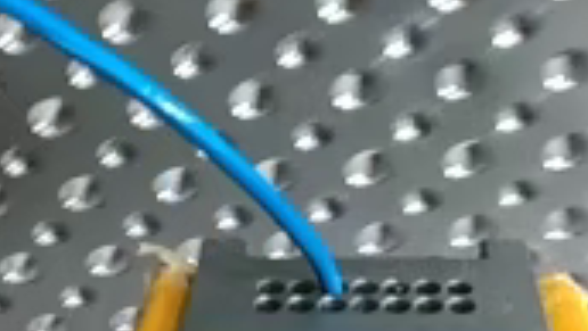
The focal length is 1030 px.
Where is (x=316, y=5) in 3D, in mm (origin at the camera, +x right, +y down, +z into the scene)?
(4, -29, 183)

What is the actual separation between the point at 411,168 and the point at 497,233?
2.6cm

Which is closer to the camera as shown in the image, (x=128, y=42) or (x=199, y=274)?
(x=199, y=274)

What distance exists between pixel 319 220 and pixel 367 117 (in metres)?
0.030

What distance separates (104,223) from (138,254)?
11 millimetres

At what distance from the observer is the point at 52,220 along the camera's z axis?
0.223m

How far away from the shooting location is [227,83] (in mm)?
196

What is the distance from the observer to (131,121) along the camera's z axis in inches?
8.03

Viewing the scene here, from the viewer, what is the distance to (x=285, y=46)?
0.627 feet

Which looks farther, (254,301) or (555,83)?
(555,83)

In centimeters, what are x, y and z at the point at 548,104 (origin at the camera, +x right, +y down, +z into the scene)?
(4.9, -1.2, 19.4)

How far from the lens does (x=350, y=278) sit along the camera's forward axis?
4.85 inches

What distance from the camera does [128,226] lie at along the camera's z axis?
0.224 metres

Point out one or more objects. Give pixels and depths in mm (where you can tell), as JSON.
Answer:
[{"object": "blue cable", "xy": [49, 35]}, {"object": "dark connector", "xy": [367, 315], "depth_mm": 117}]

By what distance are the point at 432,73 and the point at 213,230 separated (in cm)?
6.1

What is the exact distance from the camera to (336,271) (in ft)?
0.397

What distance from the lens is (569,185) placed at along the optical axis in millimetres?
207

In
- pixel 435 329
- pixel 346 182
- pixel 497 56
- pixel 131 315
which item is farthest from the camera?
pixel 131 315
